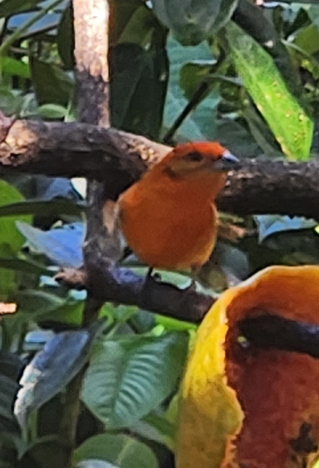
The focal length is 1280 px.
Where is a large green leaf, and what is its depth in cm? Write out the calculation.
Pixel: (272, 95)
Edge pixels: (229, 23), (307, 158)
Size in pixels = √((307 − 229)² + (158 − 23)²) = 156 px
Real size ≈ 10.0 cm
Depth = focal length × real size ÷ size in pixels = 1280 × 10.0 ÷ 156 = 82.1 cm
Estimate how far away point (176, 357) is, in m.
0.88
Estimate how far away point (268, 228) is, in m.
1.01
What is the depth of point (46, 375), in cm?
87.3
